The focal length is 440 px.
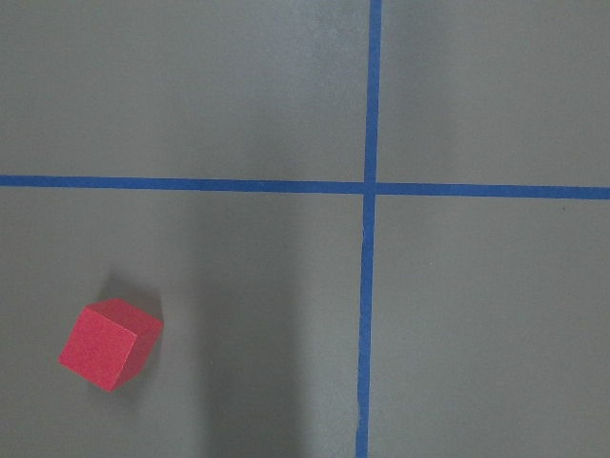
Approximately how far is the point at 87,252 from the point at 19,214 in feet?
0.241

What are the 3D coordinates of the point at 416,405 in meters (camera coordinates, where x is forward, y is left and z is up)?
(0.373, -0.095, -0.151)

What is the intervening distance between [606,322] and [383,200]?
0.209 meters

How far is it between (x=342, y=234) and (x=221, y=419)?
0.634ft

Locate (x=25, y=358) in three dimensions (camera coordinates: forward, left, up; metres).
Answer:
(0.398, 0.254, -0.119)

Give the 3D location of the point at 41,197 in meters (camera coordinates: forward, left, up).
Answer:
(0.398, 0.239, 0.027)

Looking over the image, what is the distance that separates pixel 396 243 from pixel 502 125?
0.437 ft

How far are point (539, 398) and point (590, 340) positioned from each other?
6.4 centimetres

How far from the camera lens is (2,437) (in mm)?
398

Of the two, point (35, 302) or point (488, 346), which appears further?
point (35, 302)

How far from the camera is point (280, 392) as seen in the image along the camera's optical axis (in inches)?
15.00

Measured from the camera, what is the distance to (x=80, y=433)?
393 millimetres

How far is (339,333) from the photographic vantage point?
378 millimetres

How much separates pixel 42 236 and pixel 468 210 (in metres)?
0.378

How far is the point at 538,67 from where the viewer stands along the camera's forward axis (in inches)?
14.51

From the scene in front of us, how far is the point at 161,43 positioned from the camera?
0.392 metres

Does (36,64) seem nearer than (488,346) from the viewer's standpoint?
No

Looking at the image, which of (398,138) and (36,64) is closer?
(398,138)

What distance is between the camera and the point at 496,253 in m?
0.370

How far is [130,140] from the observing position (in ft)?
1.289

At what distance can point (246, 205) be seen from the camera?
1.262 feet
